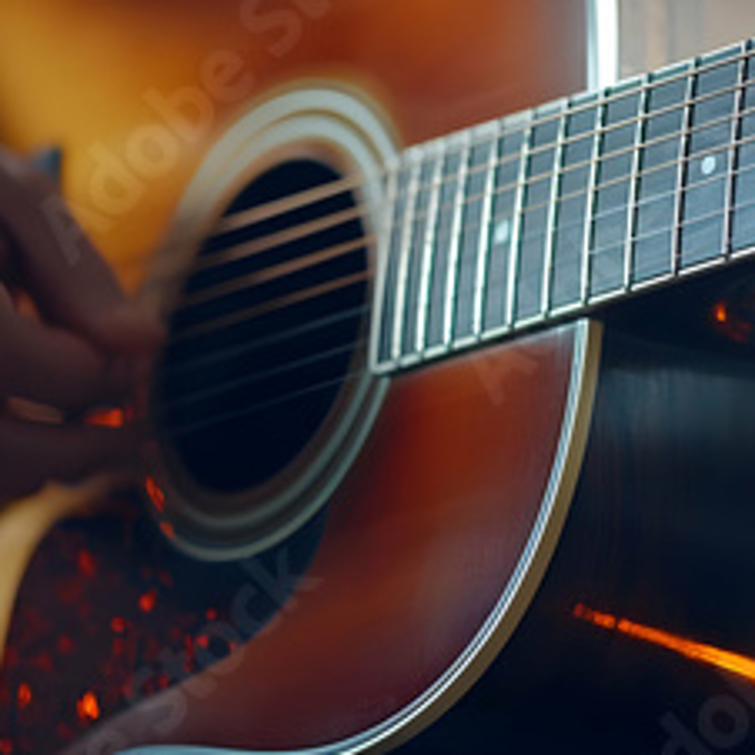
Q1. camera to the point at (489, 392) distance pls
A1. 63.1 centimeters

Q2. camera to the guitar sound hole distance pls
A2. 71.0 centimeters

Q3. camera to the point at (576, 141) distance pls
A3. 61.8 centimeters

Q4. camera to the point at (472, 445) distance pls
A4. 63.1 centimeters

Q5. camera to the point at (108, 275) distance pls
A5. 74.4 centimeters

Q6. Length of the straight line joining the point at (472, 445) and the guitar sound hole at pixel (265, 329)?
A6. 10.6 centimeters

